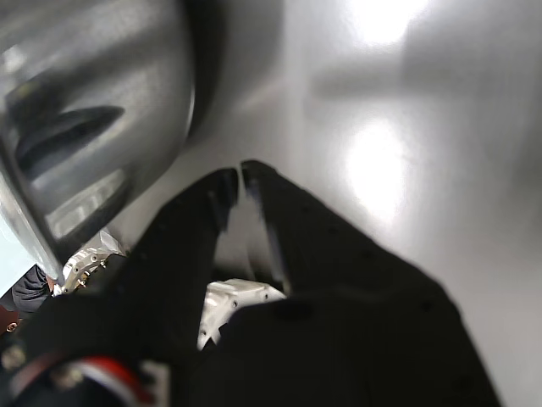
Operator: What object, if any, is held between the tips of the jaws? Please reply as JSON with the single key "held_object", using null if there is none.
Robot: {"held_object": null}
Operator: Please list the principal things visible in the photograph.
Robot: Black gripper, curved shiny metal object, shiny grey surface
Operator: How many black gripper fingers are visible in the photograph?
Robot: Two black gripper fingers are visible.
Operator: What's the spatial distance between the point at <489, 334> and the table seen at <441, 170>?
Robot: 95 mm
